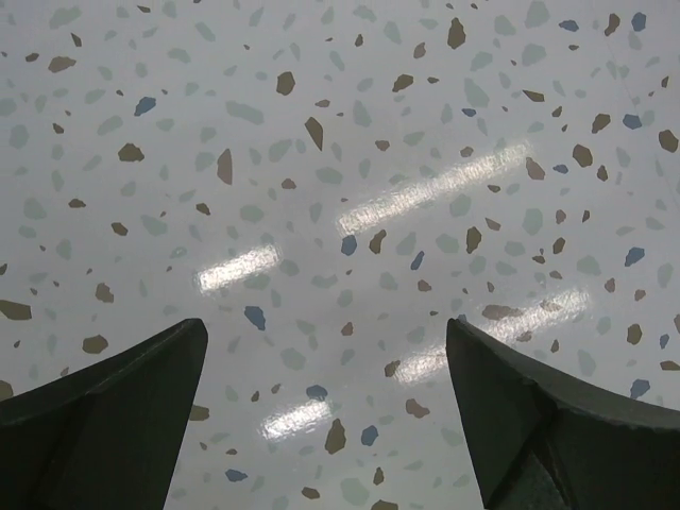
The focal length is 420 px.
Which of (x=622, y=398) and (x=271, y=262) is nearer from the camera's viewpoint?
(x=622, y=398)

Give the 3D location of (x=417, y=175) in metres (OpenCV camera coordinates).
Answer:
(0.054, -0.064, 0.320)

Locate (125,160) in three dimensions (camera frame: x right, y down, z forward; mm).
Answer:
(-170, -75, 316)

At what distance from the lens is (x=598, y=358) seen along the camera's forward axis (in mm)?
318

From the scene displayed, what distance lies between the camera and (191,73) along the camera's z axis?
0.32 metres

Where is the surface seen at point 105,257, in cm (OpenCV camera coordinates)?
(-18.3, -0.1, 31.2)

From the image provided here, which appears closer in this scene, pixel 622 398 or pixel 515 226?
pixel 622 398

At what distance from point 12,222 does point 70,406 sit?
31.8 cm

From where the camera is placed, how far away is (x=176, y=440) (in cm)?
12.2

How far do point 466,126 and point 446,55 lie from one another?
0.06 metres

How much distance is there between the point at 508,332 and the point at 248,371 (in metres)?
0.20

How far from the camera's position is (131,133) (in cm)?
31.7

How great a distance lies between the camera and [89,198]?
1.030 ft

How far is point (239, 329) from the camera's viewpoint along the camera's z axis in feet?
1.03

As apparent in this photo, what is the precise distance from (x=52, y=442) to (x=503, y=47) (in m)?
0.37

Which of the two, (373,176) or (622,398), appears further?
(373,176)

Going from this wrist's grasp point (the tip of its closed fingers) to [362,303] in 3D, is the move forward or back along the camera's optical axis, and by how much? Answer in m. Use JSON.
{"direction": "forward", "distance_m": 0.167}

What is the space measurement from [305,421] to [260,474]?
2.04 inches

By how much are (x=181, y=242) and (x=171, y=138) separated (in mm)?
81

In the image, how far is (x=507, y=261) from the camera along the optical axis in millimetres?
319

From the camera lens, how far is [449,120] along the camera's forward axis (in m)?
0.32

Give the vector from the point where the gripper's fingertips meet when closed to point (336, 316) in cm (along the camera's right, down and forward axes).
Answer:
(0.0, 1.9, 16.7)

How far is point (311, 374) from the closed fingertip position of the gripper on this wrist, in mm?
177

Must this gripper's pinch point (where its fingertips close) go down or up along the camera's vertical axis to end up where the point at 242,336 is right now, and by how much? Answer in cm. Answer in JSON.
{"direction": "down", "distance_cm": 3.4}

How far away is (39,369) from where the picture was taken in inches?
12.13
